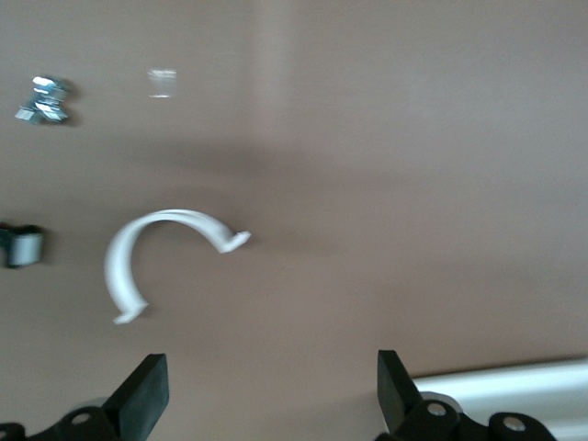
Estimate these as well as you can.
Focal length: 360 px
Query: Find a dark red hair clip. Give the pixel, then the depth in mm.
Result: Not in frame.
Query: How far is pixel x=204, y=92 from where the picture was taken, in mm?
Result: 386
